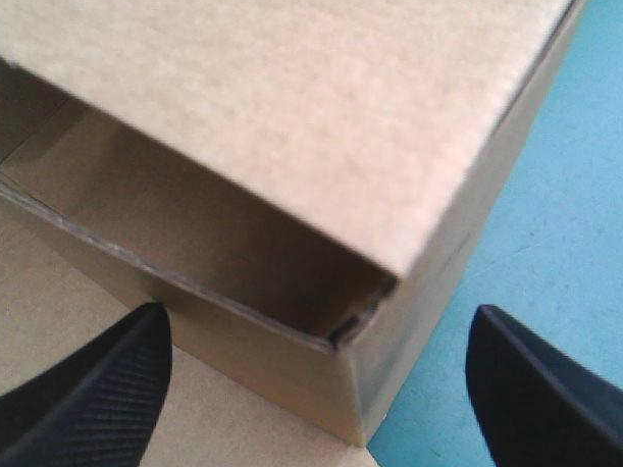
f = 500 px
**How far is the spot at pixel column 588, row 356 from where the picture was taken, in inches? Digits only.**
9.7

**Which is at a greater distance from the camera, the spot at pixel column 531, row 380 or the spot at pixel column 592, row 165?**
spot at pixel column 592, row 165

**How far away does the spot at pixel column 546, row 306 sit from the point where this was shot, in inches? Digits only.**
10.2

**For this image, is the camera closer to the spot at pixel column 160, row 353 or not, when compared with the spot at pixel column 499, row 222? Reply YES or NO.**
YES

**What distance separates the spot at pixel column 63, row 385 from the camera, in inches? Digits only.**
3.3

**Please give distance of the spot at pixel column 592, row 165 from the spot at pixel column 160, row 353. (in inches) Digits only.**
10.4

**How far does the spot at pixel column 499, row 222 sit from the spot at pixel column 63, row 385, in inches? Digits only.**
9.6

